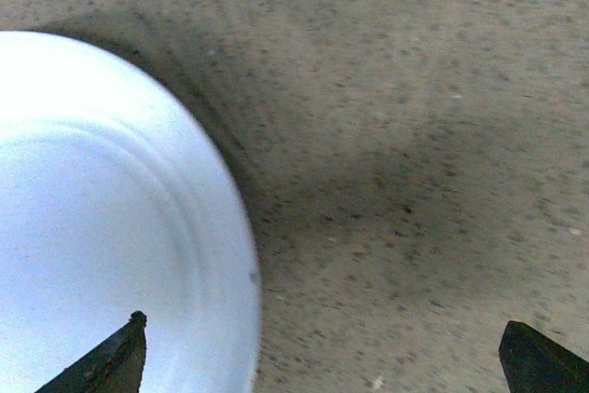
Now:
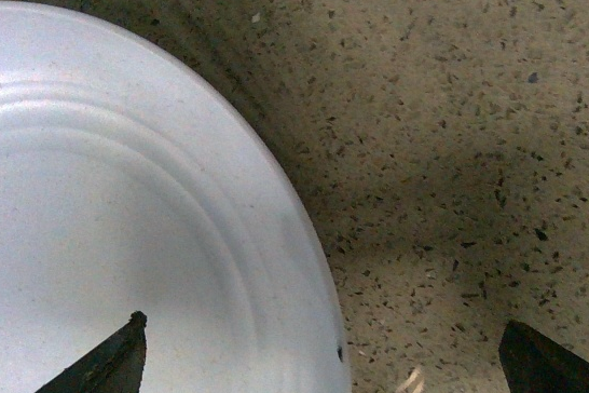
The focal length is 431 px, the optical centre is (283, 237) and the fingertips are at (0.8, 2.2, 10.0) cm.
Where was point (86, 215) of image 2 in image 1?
[75, 192]
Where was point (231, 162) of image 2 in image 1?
[185, 152]
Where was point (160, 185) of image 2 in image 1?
[131, 168]
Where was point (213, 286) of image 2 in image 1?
[169, 246]
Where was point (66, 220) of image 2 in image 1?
[59, 196]
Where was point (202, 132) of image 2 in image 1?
[165, 129]
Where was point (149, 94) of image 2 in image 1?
[129, 100]
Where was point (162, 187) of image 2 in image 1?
[133, 170]
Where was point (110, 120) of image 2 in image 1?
[97, 119]
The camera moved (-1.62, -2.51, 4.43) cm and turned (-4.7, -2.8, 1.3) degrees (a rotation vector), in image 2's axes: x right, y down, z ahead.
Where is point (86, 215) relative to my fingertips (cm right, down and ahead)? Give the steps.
Match in image 1: (75, 192)
Lens distortion: small
Without the rotation = (75, 192) rotated by (4.7, 2.8, -1.3) degrees = (97, 162)
Shift in y = 162 − 215 = -53 px
Pixels from centre = 162 − 237 = -75 px
Depth = (focal length × move down − pixels from centre × move ahead) ÷ shift = (431 × (-2.51) − (-75) × 4.43) ÷ (-53) = (-1081.81 − (-332.25)) ÷ (-53) = -749.56 ÷ (-53) = 14.1 cm
Right of the camera = (x − centre x) × depth ÷ focal length = (86 − 283) × 14.1 ÷ 431 = -6.4 cm
Down from the camera = (y − centre y) × depth ÷ focal length = (215 − 237) × 14.1 ÷ 431 = -0.7 cm
Offset = (right, down, depth) − fingertips = (-6.4, -0.7, 14.1) − (0.8, 2.2, 10.0) = (-7.2, -2.9, 4.1) cm
Would closing now pinch that exact spot? no
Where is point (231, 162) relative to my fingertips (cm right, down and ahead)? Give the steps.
Match in image 1: (185, 152)
Lens distortion: small
Without the rotation = (185, 152) rotated by (4.7, 2.8, -1.3) degrees = (203, 118)
Shift in y = 118 − 162 = -44 px
Pixels from centre = 118 − 237 = -119 px
Depth = (focal length × move down − pixels from centre × move ahead) ÷ shift = (431 × (-2.51) − (-119) × 4.43) ÷ (-44) = (-1081.81 − (-527.17)) ÷ (-44) = -554.64 ÷ (-44) = 12.6 cm
Right of the camera = (x − centre x) × depth ÷ focal length = (231 − 283) × 12.6 ÷ 431 = -1.5 cm
Down from the camera = (y − centre y) × depth ÷ focal length = (162 − 237) × 12.6 ÷ 431 = -2.2 cm
Offset = (right, down, depth) − fingertips = (-1.5, -2.2, 12.6) − (0.8, 2.2, 10.0) = (-2.3, -4.4, 2.6) cm
Would closing now pinch that exact spot? no
